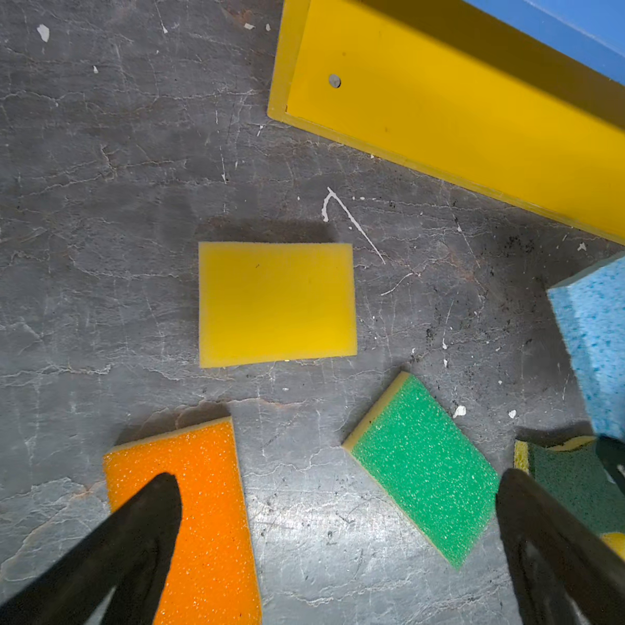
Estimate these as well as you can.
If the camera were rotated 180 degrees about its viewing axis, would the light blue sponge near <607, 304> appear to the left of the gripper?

yes

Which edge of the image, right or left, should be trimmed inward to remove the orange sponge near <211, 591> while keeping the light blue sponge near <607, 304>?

left

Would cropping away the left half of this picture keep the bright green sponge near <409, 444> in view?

yes

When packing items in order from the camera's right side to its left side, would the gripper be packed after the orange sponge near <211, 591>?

no

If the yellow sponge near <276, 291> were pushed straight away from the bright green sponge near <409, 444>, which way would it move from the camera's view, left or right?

left

